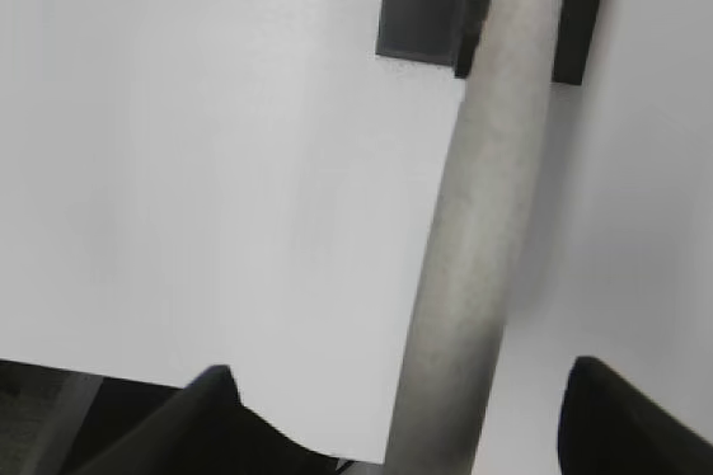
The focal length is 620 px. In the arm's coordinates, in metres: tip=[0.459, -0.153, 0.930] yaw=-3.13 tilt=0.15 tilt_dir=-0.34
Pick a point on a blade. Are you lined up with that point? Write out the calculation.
Blade: pixel (464, 281)
Going straight down, the gripper lands at: (403, 406)
Error right in the image: about 0.010 m
Error up in the image: about 0.026 m
Image right, in the arm's axes = (cos(yaw), sin(yaw)) = (cos(-3.13), sin(-3.13)) = (-1.000, -0.012)
Image up, in the arm's axes = (-sin(yaw), cos(yaw)) = (0.012, -1.000)
Move = error right * image right + error up * image up = 0.010 * (-1.000, -0.012) + 0.026 * (0.012, -1.000) = (-0.010, -0.026) m
New position = tip + move = (0.459, -0.153) + (-0.010, -0.026) = (0.449, -0.179) m
Length of the move = sqrt((-0.010)^2 + (-0.026)^2) = 0.028 m
Lined up (within 0.02 m)? 0.028 >= 0.02, so no
